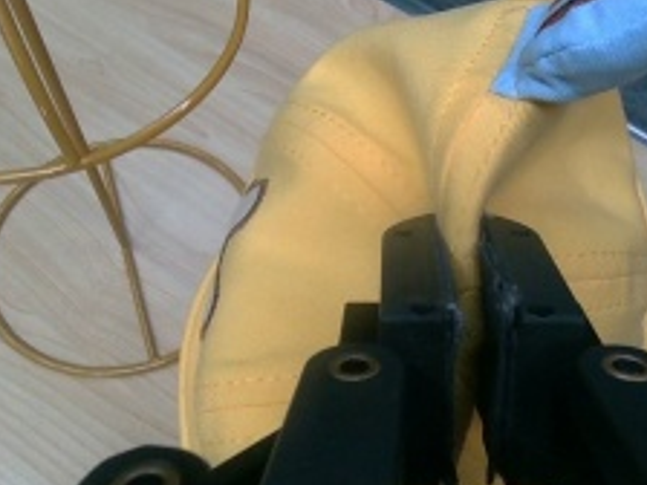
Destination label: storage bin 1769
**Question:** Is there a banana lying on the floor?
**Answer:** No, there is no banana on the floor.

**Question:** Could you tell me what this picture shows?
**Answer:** A black gripper pinches a yellow fabric item that looks like a hat with a light blue part, beside a gold-coloured wire stand on a pale wood-look floor.

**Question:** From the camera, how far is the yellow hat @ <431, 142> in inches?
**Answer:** 4.8 in

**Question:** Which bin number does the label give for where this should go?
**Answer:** The label gives storage bin 1769.

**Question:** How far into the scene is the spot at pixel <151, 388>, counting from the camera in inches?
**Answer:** 13.7 in

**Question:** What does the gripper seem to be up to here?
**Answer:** Gripping a yellow fabric hat

